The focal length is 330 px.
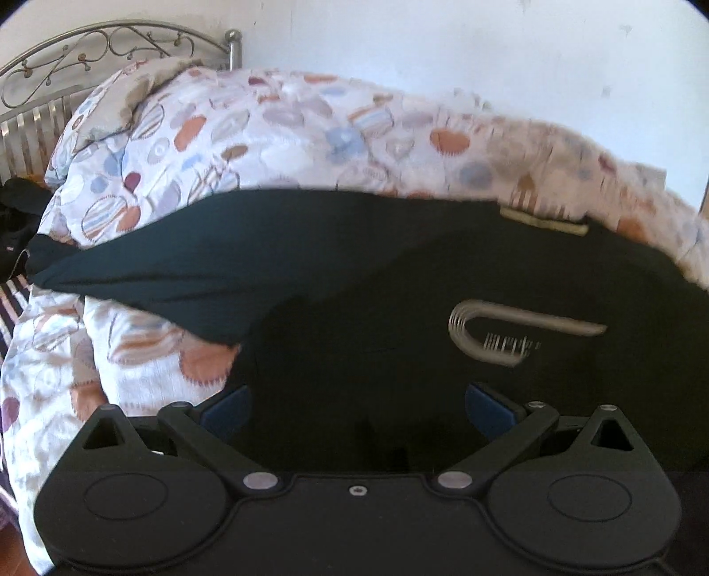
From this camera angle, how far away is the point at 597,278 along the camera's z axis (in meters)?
0.286

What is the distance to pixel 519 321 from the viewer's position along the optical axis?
248mm

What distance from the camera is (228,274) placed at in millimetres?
280

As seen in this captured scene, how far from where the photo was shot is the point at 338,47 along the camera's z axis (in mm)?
1141

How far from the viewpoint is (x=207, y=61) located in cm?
114.5

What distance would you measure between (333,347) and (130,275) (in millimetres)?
258

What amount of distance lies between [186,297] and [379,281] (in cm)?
17.4

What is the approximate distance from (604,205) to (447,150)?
0.256m

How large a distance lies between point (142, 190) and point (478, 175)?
501 mm

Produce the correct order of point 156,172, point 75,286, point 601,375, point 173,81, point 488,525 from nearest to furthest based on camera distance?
1. point 488,525
2. point 601,375
3. point 75,286
4. point 156,172
5. point 173,81

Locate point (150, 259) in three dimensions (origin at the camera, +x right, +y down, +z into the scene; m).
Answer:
(-0.228, -0.051, 0.309)

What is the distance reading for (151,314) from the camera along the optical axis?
261 mm

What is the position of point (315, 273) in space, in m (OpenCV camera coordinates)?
(-0.037, -0.027, 0.278)

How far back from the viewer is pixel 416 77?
1.123 m

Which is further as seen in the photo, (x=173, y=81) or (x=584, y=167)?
(x=173, y=81)

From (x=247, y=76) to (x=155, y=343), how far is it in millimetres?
567

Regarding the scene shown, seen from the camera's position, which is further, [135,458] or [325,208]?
[325,208]

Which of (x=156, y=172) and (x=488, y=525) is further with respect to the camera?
(x=156, y=172)

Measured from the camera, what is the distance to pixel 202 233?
0.311 m

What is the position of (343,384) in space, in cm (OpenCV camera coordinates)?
(-1.0, 4.7, 19.6)

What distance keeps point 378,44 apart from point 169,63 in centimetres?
94.2

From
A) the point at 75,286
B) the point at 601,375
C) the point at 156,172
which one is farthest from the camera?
the point at 156,172

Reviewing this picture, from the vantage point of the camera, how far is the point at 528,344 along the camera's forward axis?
22.9 cm
